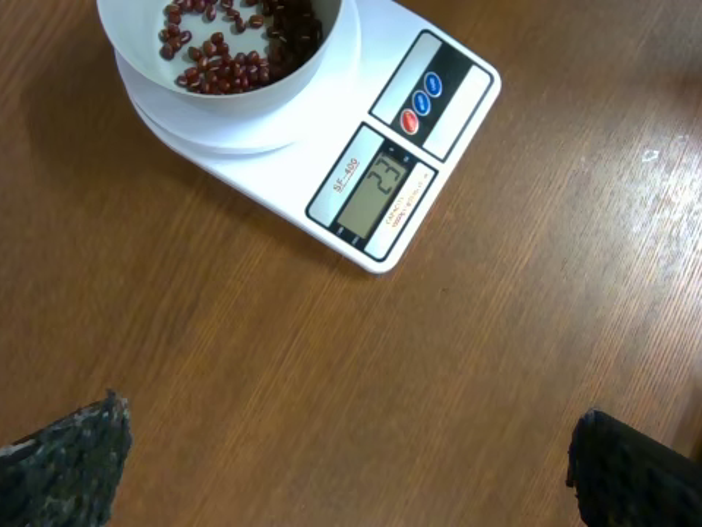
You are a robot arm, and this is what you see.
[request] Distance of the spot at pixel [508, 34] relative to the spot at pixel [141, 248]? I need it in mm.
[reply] 281
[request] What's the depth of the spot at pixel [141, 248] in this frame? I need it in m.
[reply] 0.297
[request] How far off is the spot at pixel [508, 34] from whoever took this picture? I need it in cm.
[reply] 32.2
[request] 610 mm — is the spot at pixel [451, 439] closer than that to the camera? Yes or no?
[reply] Yes
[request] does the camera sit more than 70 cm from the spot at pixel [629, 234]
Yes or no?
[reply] No
